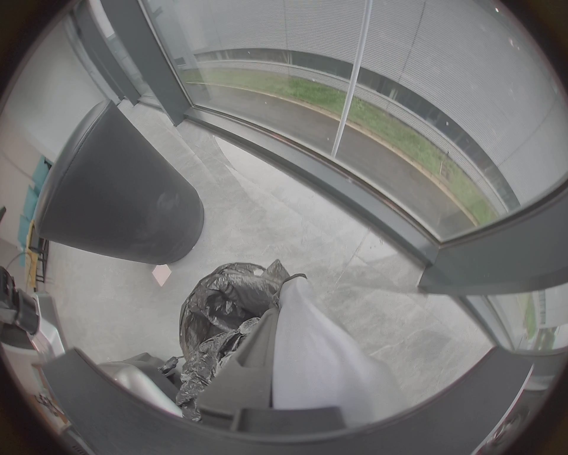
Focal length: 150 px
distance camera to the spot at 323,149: 48 cm
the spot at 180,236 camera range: 40 cm
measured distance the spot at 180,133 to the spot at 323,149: 81 cm
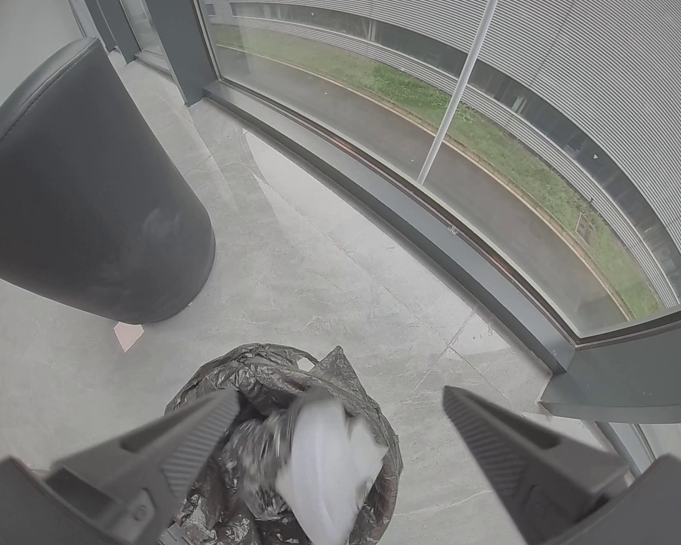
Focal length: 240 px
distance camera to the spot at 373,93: 42 cm
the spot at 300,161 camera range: 60 cm
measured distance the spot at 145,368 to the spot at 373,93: 75 cm
